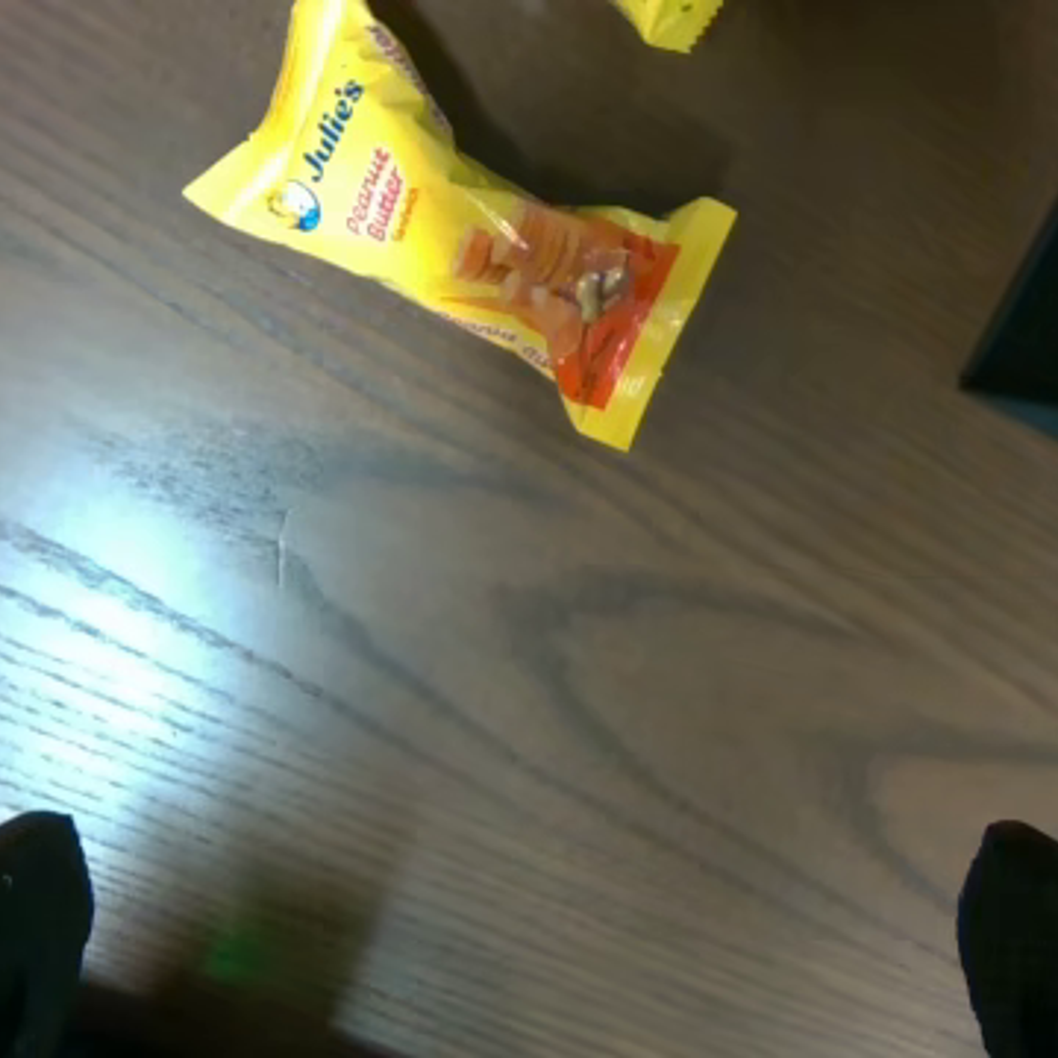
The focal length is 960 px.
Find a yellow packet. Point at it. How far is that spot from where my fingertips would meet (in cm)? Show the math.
Where the fingertips would meet: pixel (508, 869), depth: about 9.5 cm
Yellow packet: pixel (351, 186), depth: about 21.5 cm
Ahead = object depth - fingertip depth = 21.5 - 9.5 = 12.0 cm
Right of the fingertips: about -3.7 cm
Down from the fingertips: about -11.1 cm
Straight-line distance = sqrt(ahead^2 + right^2 + down^2) = sqrt(12.0^2 + (-3.7)^2 + (-11.1)^2) = 16.8 cm
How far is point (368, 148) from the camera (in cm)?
21.0
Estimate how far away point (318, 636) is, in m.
0.268
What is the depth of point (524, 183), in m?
0.248
